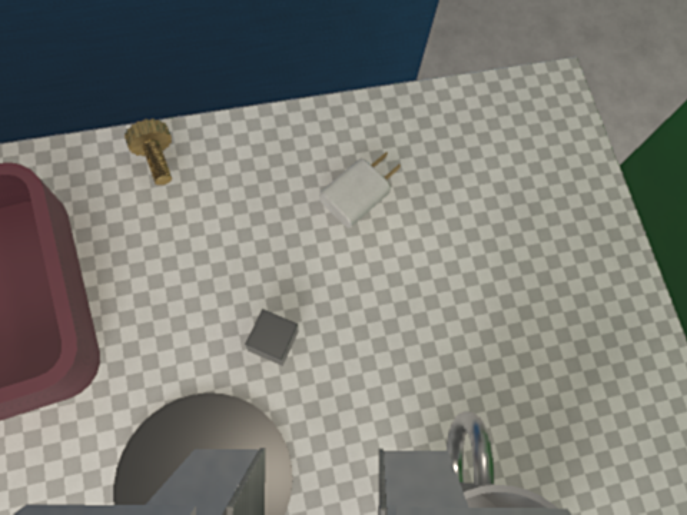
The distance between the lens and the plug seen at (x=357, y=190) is 16.8 inches.
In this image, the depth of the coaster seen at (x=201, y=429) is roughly 15.2 inches.
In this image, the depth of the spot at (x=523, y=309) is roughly 16.7 inches.
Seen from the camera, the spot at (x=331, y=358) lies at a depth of 16.0 inches.
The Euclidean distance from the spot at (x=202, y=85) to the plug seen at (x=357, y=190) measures 20.6 inches.
